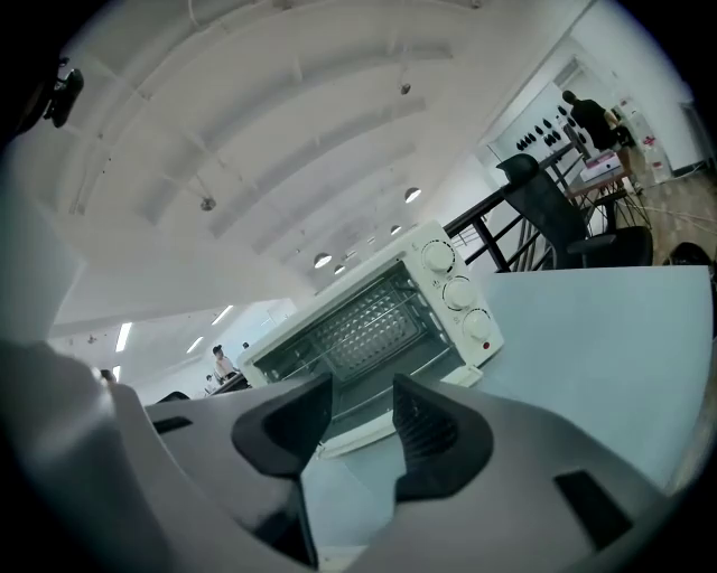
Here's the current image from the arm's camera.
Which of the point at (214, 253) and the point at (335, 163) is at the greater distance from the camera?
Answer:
point at (335, 163)
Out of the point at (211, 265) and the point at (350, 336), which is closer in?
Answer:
point at (350, 336)
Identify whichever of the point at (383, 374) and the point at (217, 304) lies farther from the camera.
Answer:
point at (217, 304)
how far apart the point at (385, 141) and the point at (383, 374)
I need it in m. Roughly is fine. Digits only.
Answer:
4.7
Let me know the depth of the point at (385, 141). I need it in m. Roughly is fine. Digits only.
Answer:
3.2
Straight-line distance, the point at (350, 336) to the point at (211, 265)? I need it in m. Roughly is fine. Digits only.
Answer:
3.5
